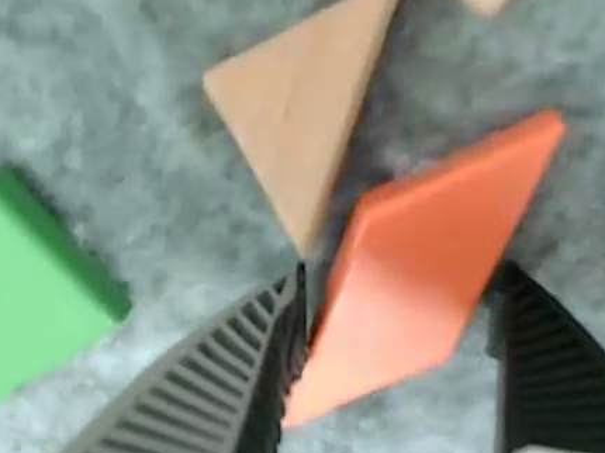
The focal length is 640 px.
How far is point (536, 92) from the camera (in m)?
0.099
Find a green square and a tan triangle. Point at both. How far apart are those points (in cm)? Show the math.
Green square: at (4, 283), depth ≈ 10.8 cm
Tan triangle: at (303, 100), depth ≈ 9.6 cm
Difference in the image plane ≈ 5.9 cm
Depth difference = 10.8 − 9.6 = 1.2 cm
Straight-line distance = √(difference in the image plane² + depth difference²) = √(5.9² + 1.2²) = 6.0 cm
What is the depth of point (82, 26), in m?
0.095
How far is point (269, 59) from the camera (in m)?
0.094
